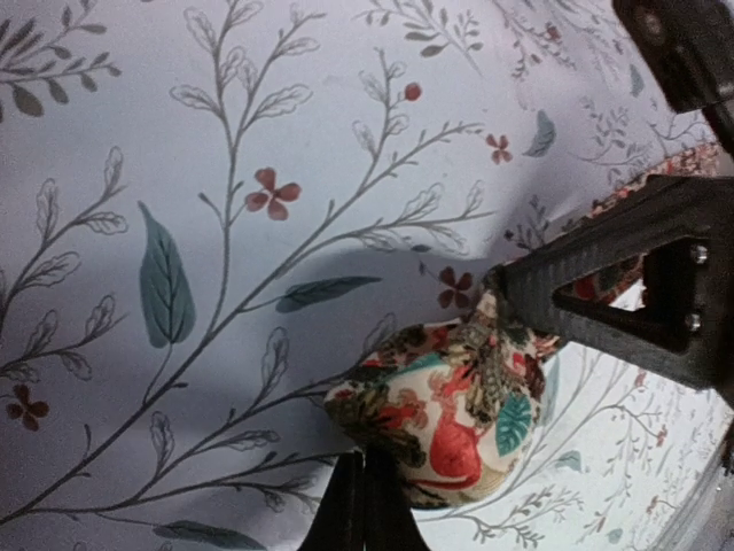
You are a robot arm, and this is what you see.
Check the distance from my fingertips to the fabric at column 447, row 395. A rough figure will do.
3 cm.
